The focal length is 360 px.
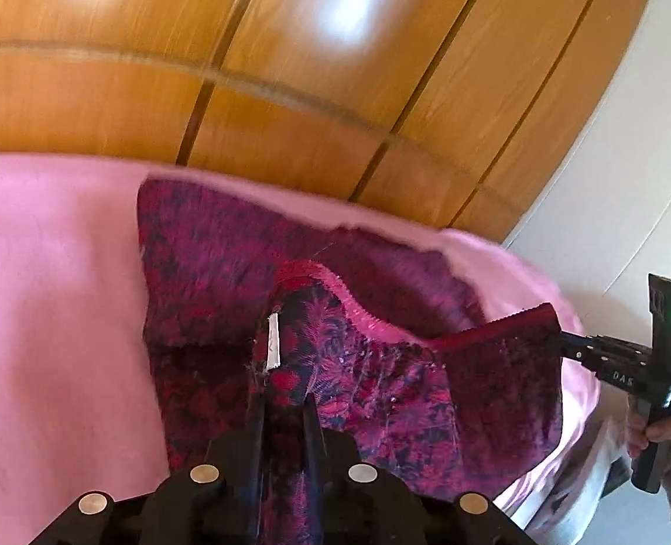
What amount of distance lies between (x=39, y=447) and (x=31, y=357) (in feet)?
0.209

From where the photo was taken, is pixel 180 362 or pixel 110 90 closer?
pixel 180 362

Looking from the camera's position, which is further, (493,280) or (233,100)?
(493,280)

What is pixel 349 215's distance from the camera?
0.699 metres

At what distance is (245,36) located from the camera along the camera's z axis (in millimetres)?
451

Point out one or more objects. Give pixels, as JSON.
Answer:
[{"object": "red flowery cloth", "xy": [400, 405]}]

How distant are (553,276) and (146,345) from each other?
1.336 metres

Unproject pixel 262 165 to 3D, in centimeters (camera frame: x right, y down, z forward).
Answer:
(-12.9, -19.7, 63.3)

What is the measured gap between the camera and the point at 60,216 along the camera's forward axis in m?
0.274

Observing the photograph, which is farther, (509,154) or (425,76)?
(509,154)

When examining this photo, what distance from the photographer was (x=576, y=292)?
3.585 ft

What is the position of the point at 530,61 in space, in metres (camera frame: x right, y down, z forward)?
(0.519, -0.552, 0.715)

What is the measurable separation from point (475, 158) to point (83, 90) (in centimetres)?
88.9

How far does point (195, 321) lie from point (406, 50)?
62.7 centimetres

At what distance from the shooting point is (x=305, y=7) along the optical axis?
0.458 meters

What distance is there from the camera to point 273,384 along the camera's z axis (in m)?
0.121

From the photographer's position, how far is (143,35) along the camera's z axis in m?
0.372

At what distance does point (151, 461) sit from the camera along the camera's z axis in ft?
0.546
